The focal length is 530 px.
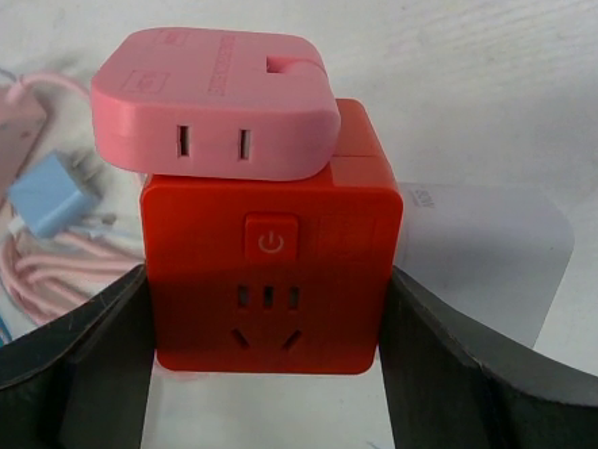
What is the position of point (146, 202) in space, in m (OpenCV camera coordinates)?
(-0.033, -0.005, 0.113)

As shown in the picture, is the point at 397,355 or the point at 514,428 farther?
the point at 397,355

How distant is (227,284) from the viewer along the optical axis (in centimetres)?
12.7

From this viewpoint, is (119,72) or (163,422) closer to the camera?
(119,72)

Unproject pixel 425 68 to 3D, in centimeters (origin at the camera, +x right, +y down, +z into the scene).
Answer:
(6.0, -7.5, 25.5)

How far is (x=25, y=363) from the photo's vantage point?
3.13 inches

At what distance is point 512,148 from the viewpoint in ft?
0.818

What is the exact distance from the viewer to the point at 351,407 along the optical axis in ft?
1.041

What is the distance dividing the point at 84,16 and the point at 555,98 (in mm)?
273

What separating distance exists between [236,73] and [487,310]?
10.2 cm

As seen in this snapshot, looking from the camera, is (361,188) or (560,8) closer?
(361,188)

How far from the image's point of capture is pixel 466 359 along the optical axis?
84 mm

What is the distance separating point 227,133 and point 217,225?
0.072ft

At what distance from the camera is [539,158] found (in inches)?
9.69

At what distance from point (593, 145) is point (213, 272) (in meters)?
0.192

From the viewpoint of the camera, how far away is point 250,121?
10.5cm

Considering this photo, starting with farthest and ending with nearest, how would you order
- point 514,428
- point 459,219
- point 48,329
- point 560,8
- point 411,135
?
point 411,135
point 560,8
point 459,219
point 48,329
point 514,428

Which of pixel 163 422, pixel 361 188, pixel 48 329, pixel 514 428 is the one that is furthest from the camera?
pixel 163 422

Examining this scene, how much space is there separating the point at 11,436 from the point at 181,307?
0.220 ft

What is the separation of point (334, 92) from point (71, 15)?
184 millimetres

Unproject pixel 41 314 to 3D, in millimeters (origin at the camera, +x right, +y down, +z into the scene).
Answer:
(-191, 67, 385)

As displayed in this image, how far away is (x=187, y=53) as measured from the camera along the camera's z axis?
124 millimetres

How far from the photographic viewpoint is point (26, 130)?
0.339 metres
